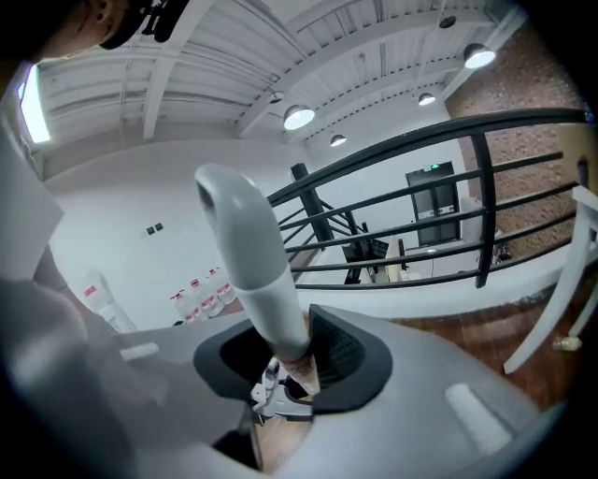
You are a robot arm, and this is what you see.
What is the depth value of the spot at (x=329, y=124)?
455 cm
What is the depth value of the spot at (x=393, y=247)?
369 cm
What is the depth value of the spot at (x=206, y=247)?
195 cm
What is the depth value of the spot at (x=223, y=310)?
168 cm
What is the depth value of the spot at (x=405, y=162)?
397 cm
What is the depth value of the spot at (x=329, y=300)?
105 cm
